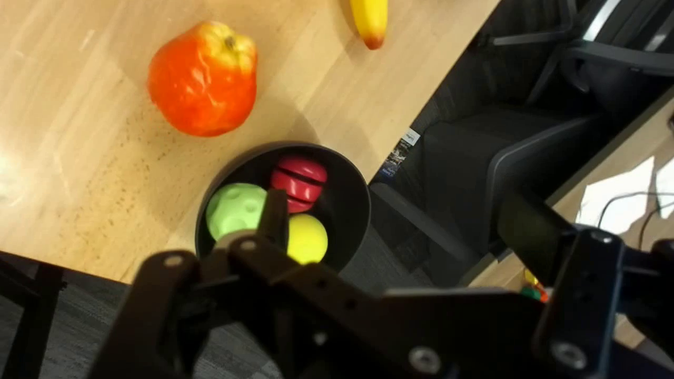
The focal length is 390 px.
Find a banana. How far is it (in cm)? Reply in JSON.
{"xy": [375, 33], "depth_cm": 36.3}
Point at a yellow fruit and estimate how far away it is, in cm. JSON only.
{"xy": [307, 236], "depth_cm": 40.3}
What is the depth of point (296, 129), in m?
0.393
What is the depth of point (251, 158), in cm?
35.6
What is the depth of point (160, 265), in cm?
9.9
